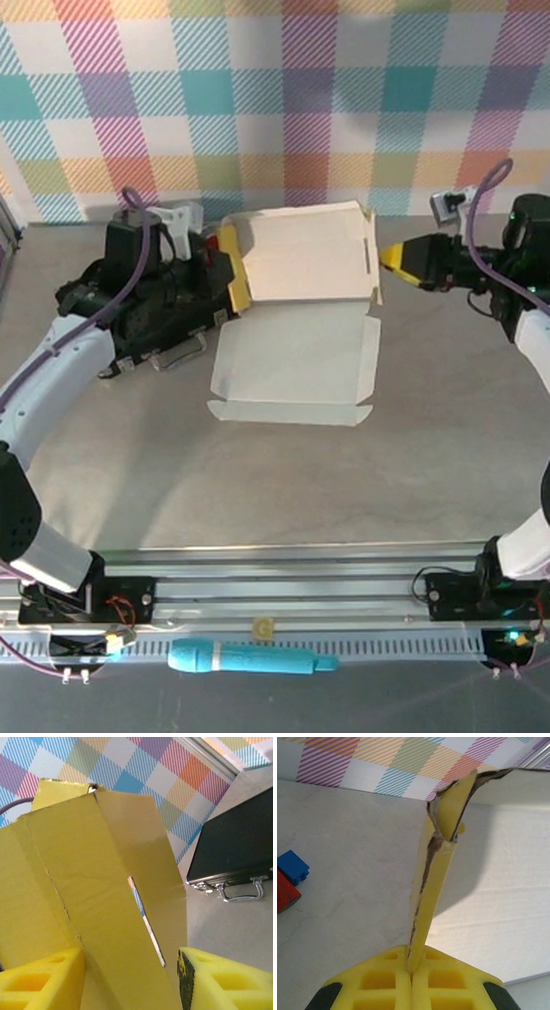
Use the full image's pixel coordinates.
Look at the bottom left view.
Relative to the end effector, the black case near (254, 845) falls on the right.
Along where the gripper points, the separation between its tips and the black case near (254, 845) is 35 cm.
